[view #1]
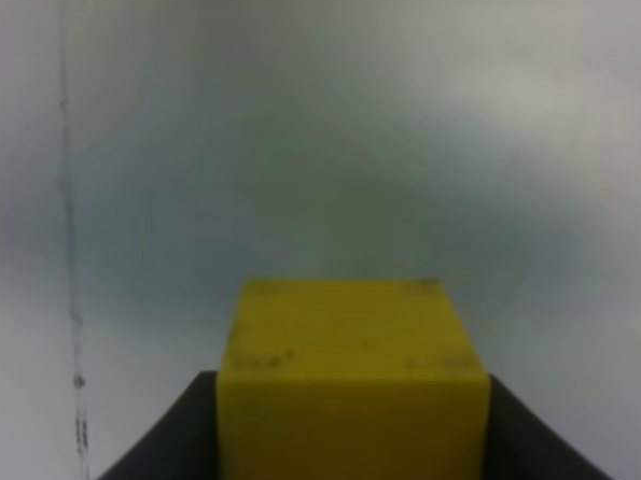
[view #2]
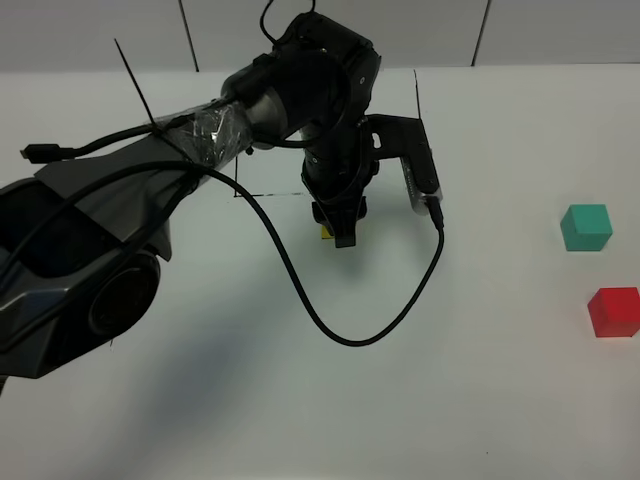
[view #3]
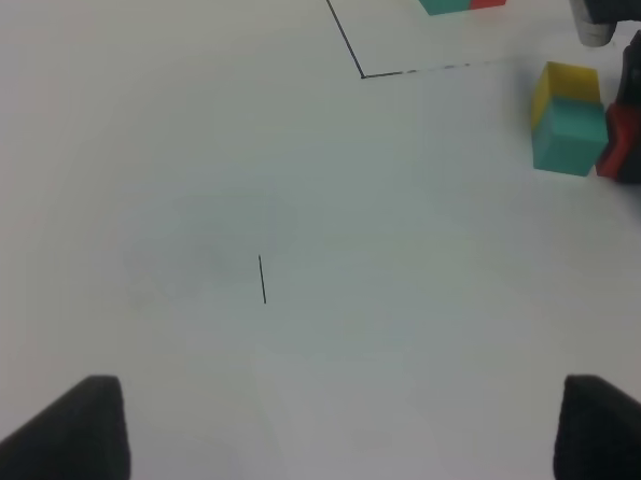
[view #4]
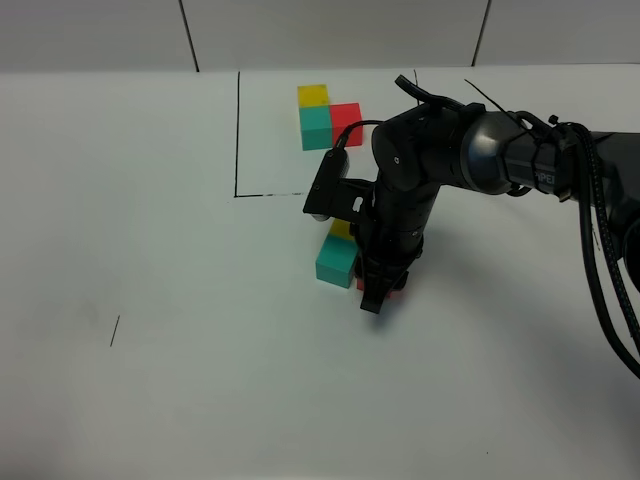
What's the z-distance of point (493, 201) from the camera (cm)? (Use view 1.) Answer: 15.4 centimeters.
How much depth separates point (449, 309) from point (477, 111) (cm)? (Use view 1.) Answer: by 2.7 centimeters
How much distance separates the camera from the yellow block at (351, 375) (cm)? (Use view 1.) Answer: Roughly 9.7 centimeters from the viewpoint.
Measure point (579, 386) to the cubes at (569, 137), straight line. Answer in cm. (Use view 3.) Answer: Somewhere around 38.9 centimeters.
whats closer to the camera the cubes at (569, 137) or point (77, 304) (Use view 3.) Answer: Point (77, 304), by the look of it.
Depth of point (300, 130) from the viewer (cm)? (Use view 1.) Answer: It's roughly 15.1 centimeters from the lens.
